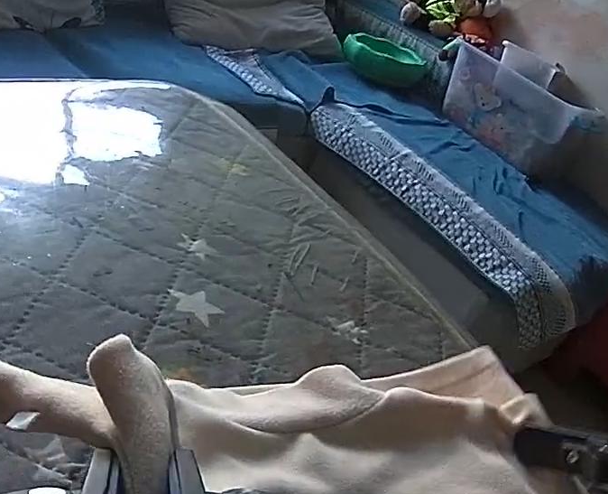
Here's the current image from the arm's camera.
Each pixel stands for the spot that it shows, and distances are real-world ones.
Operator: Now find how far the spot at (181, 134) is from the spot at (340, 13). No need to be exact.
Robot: Approximately 2.0 m.
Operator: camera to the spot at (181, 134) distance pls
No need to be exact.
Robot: 0.5 m, roughly.
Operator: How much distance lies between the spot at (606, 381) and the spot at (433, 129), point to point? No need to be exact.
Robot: Looks like 0.8 m.
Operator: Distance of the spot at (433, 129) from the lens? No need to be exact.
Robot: It's 1.9 m away.
